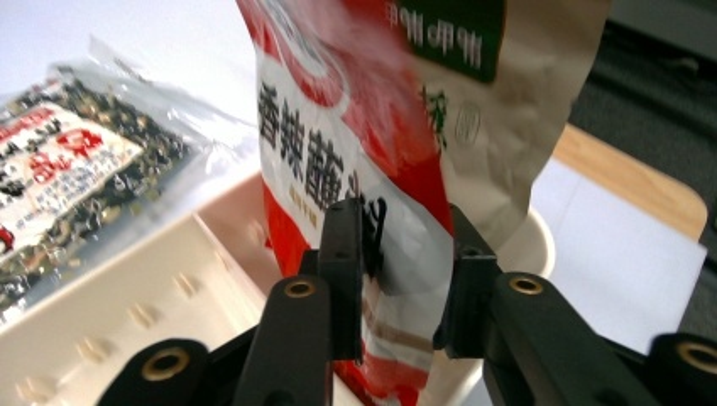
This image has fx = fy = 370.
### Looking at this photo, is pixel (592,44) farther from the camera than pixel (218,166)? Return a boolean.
false

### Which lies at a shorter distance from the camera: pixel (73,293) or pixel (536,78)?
pixel (536,78)

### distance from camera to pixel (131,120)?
27.2cm

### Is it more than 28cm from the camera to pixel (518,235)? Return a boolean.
false

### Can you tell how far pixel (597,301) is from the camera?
22.8cm

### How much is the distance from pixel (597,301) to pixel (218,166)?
27.0cm

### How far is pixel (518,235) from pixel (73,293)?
19.1cm

